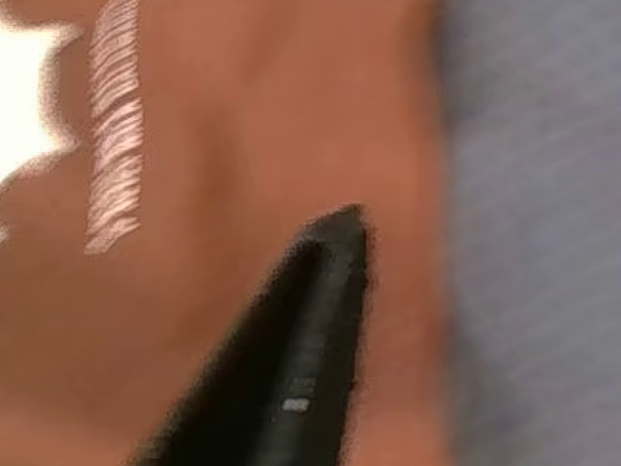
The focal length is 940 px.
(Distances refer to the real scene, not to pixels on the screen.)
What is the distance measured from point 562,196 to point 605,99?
0.027 m

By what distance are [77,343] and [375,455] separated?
0.261 feet

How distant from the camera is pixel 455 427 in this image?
0.226m

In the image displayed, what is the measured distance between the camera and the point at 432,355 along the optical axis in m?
0.227

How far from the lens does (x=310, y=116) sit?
240 millimetres

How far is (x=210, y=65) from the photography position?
0.250 m

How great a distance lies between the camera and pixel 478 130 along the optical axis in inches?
9.27

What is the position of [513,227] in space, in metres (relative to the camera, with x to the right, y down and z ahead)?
(0.051, -0.001, 0.230)

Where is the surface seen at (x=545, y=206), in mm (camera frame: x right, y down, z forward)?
(59, -7, 228)

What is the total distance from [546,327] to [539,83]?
0.063m

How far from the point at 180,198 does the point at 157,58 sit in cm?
3.7

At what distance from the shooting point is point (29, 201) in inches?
10.10

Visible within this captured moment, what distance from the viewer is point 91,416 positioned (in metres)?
0.245

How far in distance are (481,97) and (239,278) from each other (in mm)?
76

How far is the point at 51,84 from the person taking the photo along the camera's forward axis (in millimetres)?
261

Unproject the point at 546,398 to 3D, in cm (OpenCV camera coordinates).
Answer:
(5.8, 4.1, 22.3)

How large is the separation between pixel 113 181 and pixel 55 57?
0.037m

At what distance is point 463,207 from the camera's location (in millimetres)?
234
